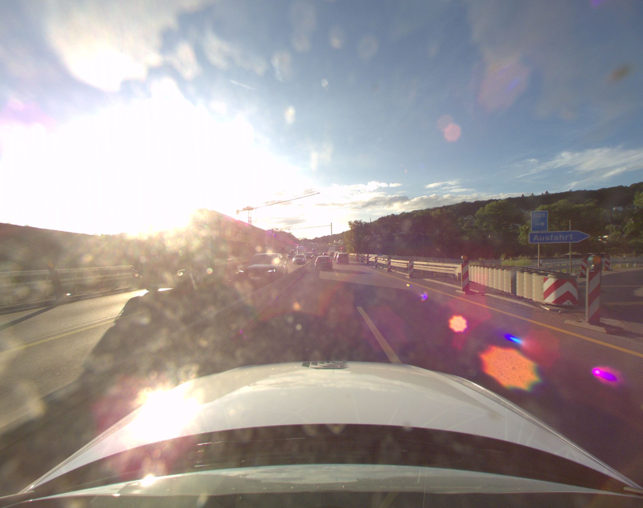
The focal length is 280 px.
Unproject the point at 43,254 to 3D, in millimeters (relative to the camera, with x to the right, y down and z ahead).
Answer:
(-18767, 65, 18670)

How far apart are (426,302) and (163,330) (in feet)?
24.0

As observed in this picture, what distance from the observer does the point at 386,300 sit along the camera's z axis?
9448 millimetres

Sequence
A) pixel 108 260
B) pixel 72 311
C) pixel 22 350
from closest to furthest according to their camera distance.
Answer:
pixel 22 350 < pixel 72 311 < pixel 108 260

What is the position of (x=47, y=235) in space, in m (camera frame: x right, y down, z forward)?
(-21.00, -1.42, 21.22)

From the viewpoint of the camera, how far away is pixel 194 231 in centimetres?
1435

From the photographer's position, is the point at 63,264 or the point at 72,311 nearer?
the point at 72,311

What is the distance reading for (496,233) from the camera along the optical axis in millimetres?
13180

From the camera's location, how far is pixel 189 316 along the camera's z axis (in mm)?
7288

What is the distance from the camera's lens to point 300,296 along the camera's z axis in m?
10.6

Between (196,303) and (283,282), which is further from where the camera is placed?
(283,282)

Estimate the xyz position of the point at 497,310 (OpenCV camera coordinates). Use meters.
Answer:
(4.72, 1.50, 7.44)

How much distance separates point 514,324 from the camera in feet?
19.8

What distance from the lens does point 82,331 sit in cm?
579

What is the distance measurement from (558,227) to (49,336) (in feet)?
57.5

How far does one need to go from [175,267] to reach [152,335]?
783cm

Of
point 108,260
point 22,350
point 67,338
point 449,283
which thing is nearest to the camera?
point 22,350

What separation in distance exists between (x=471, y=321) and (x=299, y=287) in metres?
8.58

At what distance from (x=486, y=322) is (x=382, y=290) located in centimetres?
583

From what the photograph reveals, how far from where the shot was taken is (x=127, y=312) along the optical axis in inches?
315

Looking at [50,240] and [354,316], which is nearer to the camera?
[354,316]

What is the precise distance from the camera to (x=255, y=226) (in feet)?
76.6

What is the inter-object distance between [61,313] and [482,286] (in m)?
15.6
